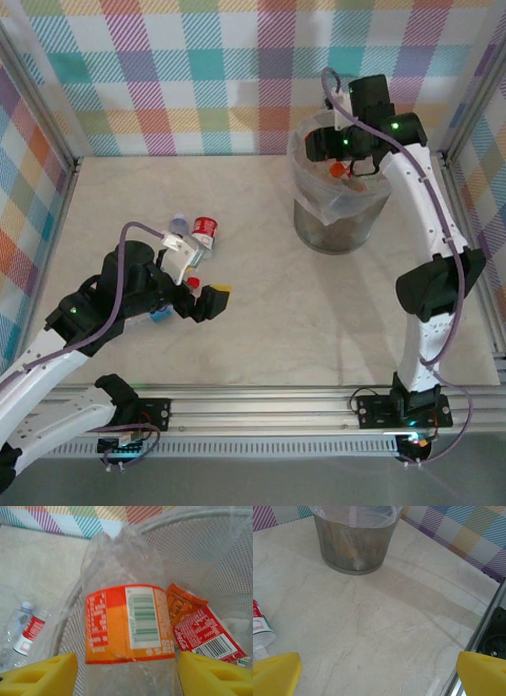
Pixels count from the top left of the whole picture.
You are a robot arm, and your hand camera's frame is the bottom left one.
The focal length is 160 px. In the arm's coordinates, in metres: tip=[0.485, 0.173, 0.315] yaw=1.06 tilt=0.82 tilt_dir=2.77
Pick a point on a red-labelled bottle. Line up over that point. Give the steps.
Red-labelled bottle: pixel (205, 638)
Going straight down, the gripper lands at: (127, 660)
Gap right in the image ≈ 0.067 m
Gap up in the image ≈ 0.017 m
Image right, in the arm's axes = (cos(yaw), sin(yaw)) = (cos(1.06), sin(1.06)) = (0.489, 0.872)
Image up, in the arm's axes = (-sin(yaw), cos(yaw)) = (-0.872, 0.489)
Move = gap right × image right + gap up × image up = 0.067 × (0.489, 0.872) + 0.017 × (-0.872, 0.489) = (0.018, 0.067) m
Target = tip + move = (0.485, 0.173) + (0.018, 0.067) = (0.503, 0.240) m
Distance to move = √(0.018² + 0.067²) = 0.069 m
Lined up before moving (within 0.02 m)? 0.069 ≥ 0.02, so no
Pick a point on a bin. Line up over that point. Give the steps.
Bin: pixel (223, 565)
Going straight down, the gripper lands at: (127, 660)
Gap right in the image ≈ 0.108 m
Gap up in the image ≈ 0.105 m
Image right, in the arm's axes = (cos(yaw), sin(yaw)) = (cos(1.06), sin(1.06)) = (0.489, 0.872)
Image up, in the arm's axes = (-sin(yaw), cos(yaw)) = (-0.872, 0.489)
Move = gap right × image right + gap up × image up = 0.108 × (0.489, 0.872) + 0.105 × (-0.872, 0.489) = (-0.039, 0.146) m
Target = tip + move = (0.485, 0.173) + (-0.039, 0.146) = (0.446, 0.319) m
Distance to move = √((-0.039)² + 0.146²) = 0.151 m
Lined up before moving (within 0.02 m)? 0.151 ≥ 0.02, so no
